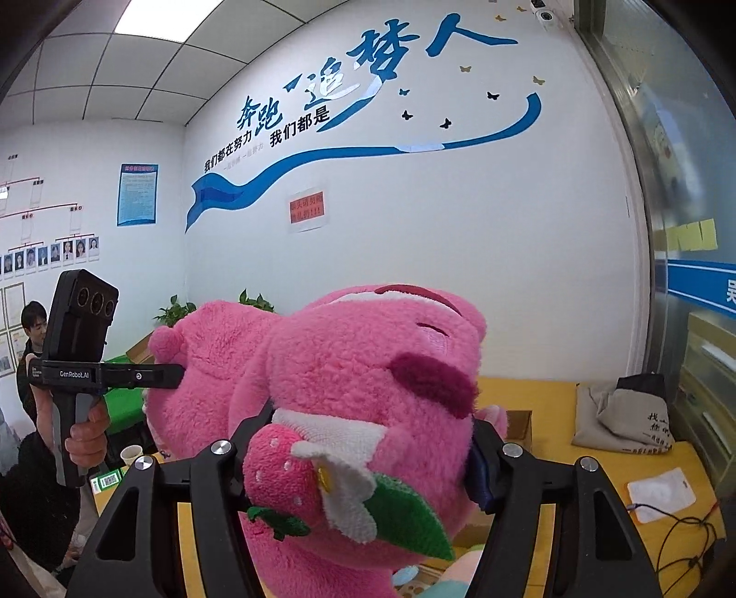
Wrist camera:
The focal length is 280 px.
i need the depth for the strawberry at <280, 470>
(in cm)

Around 6.1 centimetres.

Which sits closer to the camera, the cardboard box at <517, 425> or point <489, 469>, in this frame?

Point <489, 469>.

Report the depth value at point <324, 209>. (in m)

Around 1.251 metres.

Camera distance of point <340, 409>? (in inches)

Around 3.1 inches.

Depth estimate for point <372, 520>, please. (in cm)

Around 6.1 centimetres.

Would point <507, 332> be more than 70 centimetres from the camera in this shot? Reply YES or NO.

YES.

